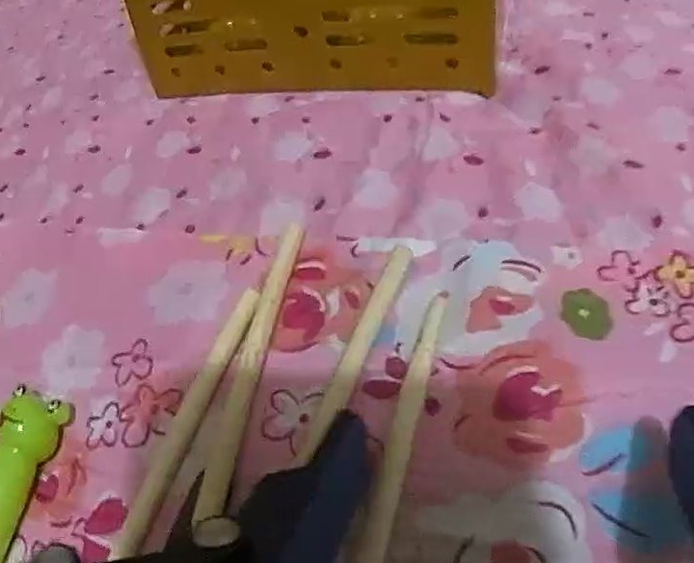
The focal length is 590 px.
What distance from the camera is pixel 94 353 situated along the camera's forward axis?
6.49 inches

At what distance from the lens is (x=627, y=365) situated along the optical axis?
13.0 centimetres

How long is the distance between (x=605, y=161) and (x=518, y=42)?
82mm

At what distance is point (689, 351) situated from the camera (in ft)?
0.418

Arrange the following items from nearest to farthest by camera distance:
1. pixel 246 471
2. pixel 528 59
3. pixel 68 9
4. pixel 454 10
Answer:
pixel 246 471 < pixel 454 10 < pixel 528 59 < pixel 68 9

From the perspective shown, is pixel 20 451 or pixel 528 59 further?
pixel 528 59

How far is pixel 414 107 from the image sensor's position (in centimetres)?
20.6

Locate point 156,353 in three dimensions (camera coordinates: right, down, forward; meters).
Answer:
(-0.054, 0.020, 0.160)

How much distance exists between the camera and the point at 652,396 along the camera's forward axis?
123 mm

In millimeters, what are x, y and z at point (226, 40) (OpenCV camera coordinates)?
(-52, -93, 219)

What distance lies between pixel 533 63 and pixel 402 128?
0.064m

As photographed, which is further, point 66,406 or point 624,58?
point 624,58

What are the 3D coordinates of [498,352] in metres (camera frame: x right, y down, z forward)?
(0.036, 0.017, 0.140)

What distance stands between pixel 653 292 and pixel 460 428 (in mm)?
63

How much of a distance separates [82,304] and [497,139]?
14.6 centimetres

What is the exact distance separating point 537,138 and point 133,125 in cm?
16.5

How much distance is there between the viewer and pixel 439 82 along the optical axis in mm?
211

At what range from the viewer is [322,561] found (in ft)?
0.294

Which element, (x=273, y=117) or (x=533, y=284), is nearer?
(x=533, y=284)

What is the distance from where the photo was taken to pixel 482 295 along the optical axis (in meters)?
0.151

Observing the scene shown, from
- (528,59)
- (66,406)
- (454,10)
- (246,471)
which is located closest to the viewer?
(246,471)

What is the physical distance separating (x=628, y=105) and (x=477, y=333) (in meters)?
0.110

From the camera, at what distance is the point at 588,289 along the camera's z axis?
0.477 feet
